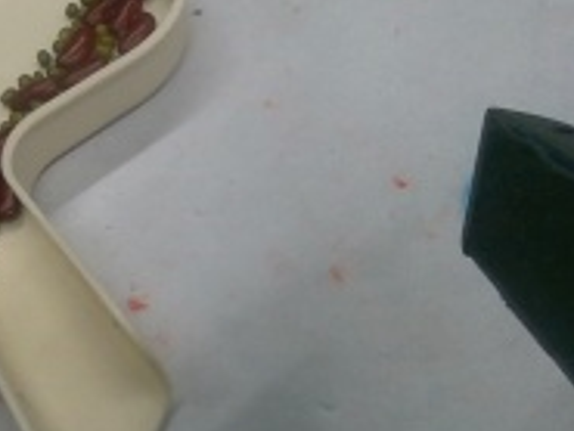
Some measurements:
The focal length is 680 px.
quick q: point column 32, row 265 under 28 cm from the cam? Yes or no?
Yes.
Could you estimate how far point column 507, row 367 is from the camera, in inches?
Along the camera's viewing axis, point column 507, row 367 is 5.7 in out.
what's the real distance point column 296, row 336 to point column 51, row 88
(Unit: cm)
The estimated distance from point column 51, row 88 to point column 296, row 336 is 9.8 cm.
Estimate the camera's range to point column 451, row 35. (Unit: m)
The z-distance from the camera to point column 451, row 35 is 0.195 m.
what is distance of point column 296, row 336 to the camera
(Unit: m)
The distance between the lens and point column 296, row 336 is 0.149 m.
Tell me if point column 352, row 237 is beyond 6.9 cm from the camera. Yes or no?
Yes.
